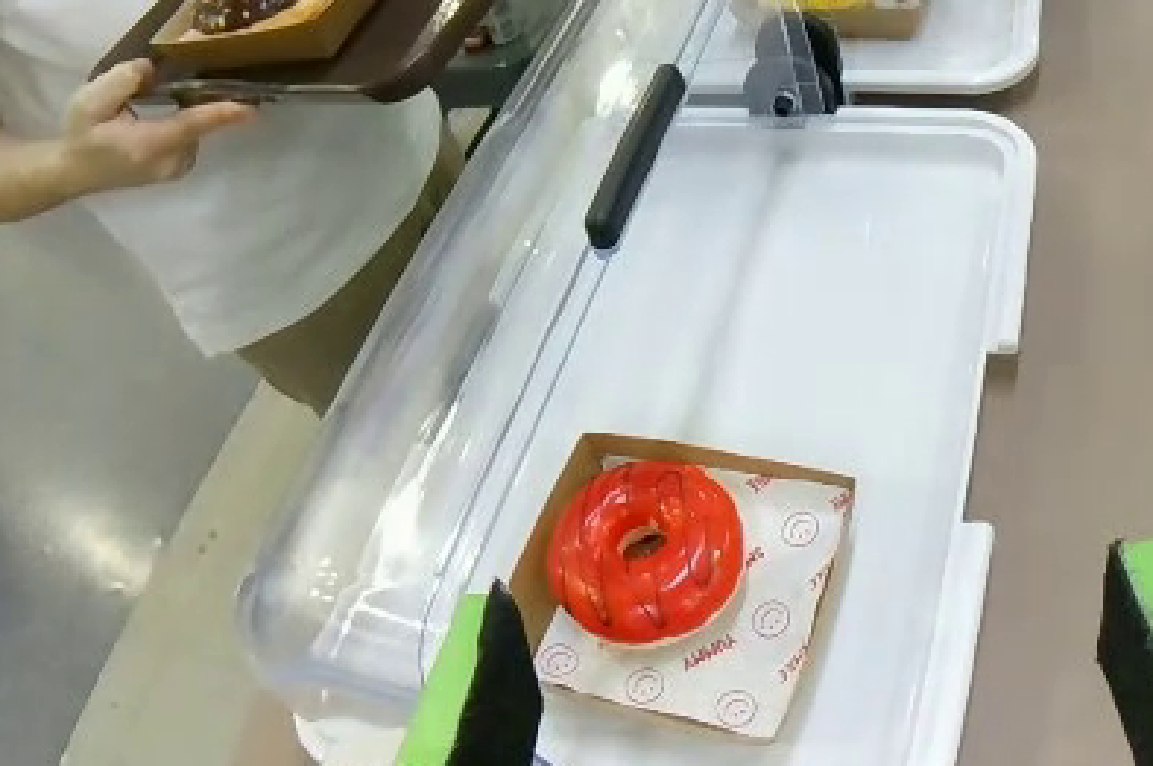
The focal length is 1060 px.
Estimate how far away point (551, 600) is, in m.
0.487
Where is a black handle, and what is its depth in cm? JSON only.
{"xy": [610, 211], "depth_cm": 37.9}
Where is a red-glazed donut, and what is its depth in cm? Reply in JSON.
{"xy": [636, 592], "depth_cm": 45.4}
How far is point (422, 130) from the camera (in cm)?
93.7
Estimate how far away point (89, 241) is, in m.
2.394
